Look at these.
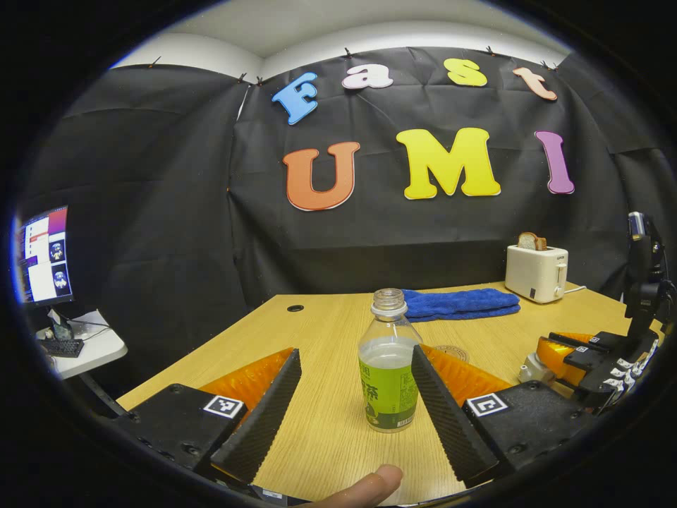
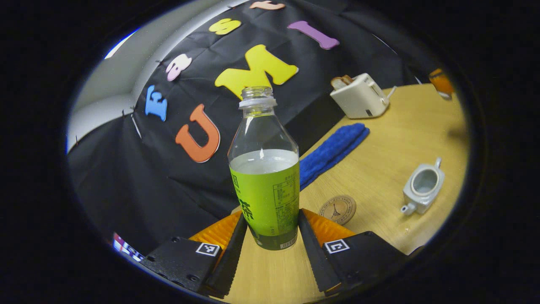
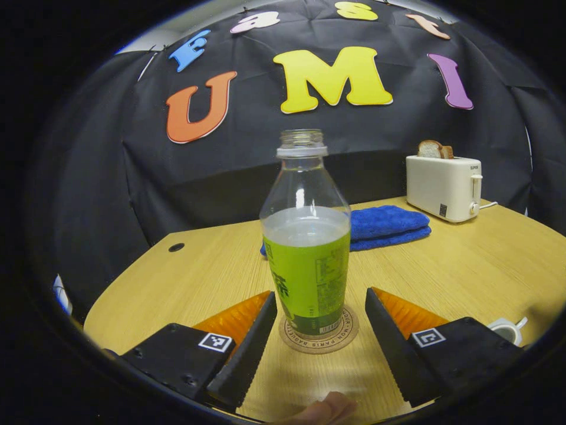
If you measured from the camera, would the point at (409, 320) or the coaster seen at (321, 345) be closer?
The point at (409, 320), I think.
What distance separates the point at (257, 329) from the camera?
9.4 centimeters, roughly.
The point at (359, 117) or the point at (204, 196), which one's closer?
the point at (359, 117)
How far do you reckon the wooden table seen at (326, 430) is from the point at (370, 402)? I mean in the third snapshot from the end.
About 8.9 centimeters.
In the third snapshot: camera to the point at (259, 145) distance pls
The depth is 50.2 centimeters.
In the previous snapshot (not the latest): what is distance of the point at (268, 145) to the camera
That's 9.6 centimeters.
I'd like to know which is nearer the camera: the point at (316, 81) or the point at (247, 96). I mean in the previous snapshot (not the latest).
The point at (247, 96) is nearer the lens.
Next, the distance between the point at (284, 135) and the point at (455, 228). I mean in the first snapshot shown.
Approximately 75.6 centimeters.
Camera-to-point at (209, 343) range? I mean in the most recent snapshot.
It's about 6.6 centimeters away.
